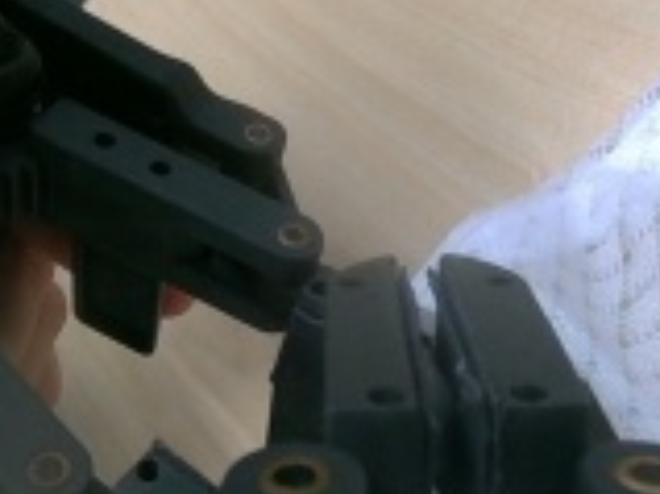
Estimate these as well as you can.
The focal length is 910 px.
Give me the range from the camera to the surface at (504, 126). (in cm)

19.3 centimetres.

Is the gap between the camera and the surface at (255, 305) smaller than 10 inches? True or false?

True.

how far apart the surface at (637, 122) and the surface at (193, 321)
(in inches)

5.0 inches.

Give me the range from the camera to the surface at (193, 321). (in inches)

9.5 inches.

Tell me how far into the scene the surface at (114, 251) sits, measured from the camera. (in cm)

16.1 centimetres.

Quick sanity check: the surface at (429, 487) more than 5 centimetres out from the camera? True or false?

True.

